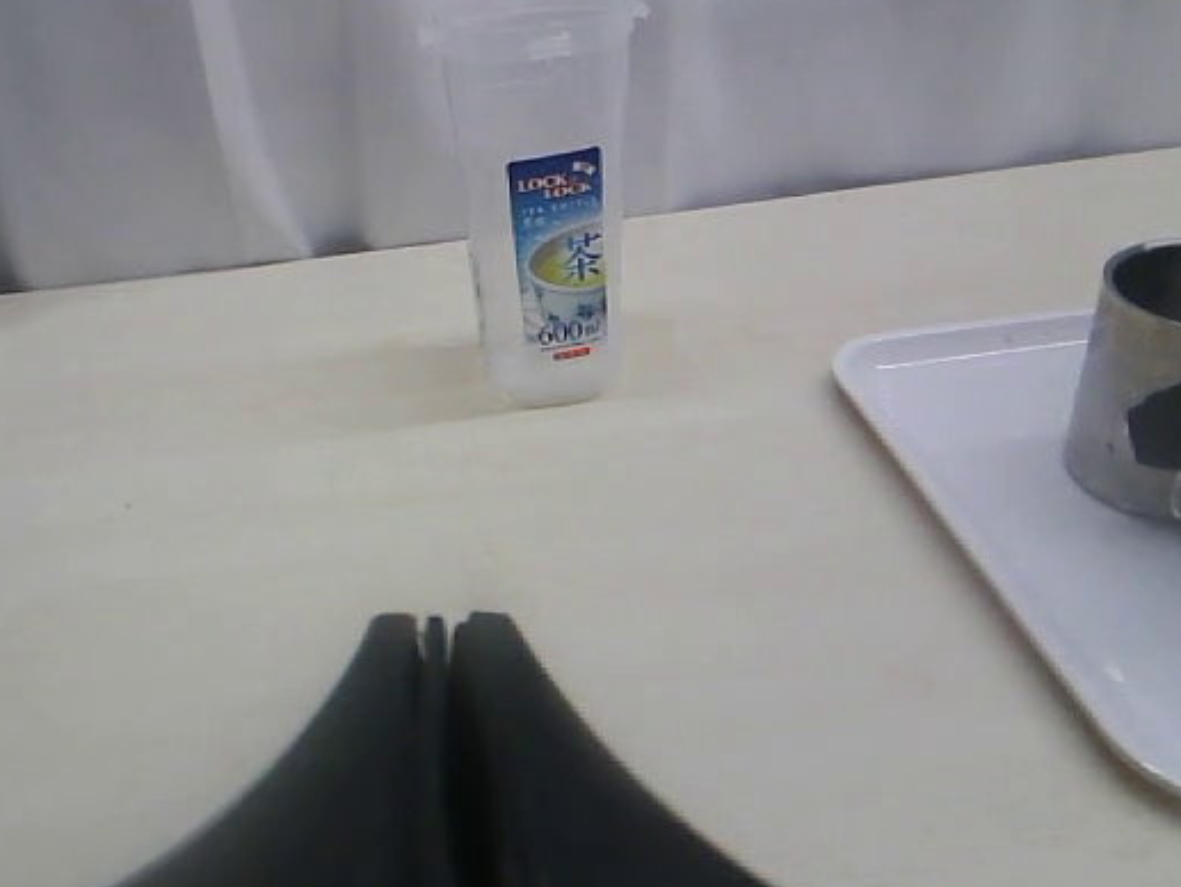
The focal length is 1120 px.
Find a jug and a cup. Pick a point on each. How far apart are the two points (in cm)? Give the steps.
Jug: pixel (547, 204), depth ≈ 45.4 cm
Cup: pixel (1136, 387), depth ≈ 39.1 cm
Offset in the image plane ≈ 21.2 cm
Depth offset = 45.4 − 39.1 = 6.3 cm
Straight-line distance = √(offset in the image plane² + depth offset²) = √(21.2² + 6.3²) = 22.1 cm
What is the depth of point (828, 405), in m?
0.49
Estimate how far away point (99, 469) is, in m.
0.50
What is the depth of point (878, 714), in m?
0.34
